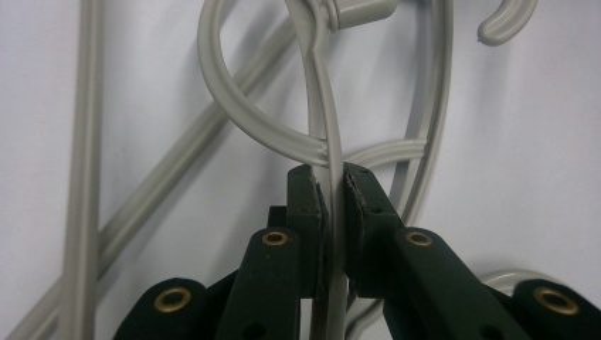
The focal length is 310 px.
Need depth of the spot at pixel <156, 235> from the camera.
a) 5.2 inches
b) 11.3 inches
a
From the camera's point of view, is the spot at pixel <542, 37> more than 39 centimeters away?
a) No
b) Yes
a
